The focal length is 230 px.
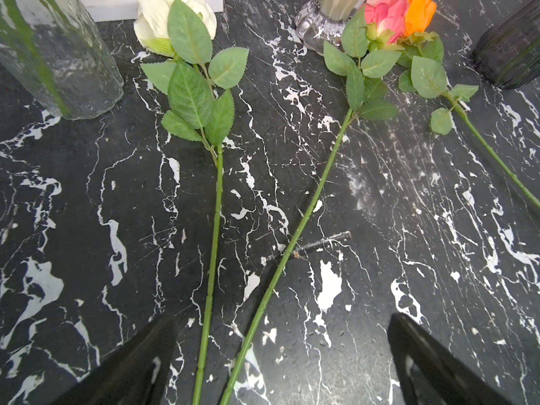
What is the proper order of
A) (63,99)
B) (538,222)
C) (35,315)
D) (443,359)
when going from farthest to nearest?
(538,222), (63,99), (35,315), (443,359)

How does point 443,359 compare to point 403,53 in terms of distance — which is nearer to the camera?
point 443,359

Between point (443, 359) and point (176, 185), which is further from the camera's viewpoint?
point (176, 185)

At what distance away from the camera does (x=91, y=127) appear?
0.759 ft

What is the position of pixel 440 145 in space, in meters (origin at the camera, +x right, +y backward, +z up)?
(0.229, -0.288, 0.072)

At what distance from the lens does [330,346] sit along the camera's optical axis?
0.659ft

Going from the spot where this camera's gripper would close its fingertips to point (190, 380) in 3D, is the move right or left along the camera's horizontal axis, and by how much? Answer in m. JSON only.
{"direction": "left", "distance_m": 0.067}

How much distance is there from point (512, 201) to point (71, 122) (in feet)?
1.70

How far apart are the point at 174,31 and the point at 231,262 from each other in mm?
221

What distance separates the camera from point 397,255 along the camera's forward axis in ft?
0.77

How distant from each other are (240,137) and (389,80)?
0.23 m

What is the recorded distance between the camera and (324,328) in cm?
20.5

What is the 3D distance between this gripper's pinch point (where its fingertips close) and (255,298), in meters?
0.12

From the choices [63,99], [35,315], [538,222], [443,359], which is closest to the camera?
[443,359]

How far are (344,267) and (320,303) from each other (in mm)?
41

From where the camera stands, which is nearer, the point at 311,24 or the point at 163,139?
the point at 163,139

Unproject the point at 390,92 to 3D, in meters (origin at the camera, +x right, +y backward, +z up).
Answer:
(0.171, -0.305, 0.145)

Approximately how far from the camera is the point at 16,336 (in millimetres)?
177

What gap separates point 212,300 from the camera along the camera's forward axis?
0.20 metres

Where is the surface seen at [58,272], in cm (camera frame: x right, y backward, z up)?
(-16.7, -19.2, -5.2)

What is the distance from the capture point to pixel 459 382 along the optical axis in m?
0.06

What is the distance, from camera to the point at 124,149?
23.0cm

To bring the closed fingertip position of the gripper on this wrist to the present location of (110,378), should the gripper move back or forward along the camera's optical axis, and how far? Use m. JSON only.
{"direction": "back", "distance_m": 0.028}

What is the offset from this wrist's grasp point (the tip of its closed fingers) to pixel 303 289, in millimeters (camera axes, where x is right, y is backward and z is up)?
(25, -116, -28)

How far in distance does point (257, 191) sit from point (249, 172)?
0.02 m

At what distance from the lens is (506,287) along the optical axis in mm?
240

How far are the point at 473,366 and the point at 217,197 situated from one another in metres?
0.29
